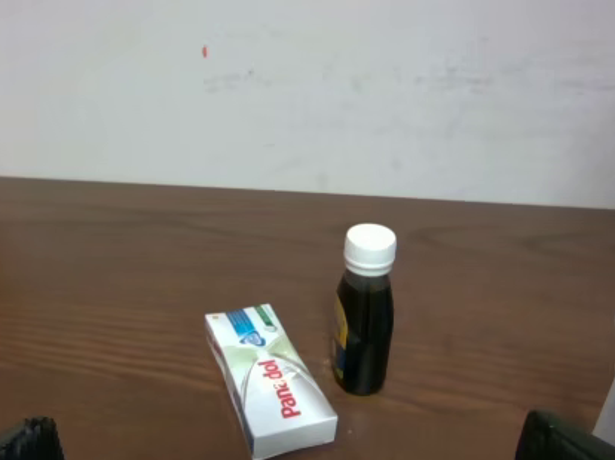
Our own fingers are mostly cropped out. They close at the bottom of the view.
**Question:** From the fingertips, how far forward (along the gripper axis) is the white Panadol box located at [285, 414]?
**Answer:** roughly 5.4 in

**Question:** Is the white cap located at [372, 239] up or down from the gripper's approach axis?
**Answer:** down

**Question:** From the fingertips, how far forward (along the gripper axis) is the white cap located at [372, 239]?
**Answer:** roughly 7.3 in

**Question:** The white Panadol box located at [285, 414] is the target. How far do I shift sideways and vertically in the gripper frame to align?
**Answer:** right: 0.2 in / down: 4.8 in

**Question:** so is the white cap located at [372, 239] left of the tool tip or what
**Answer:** no

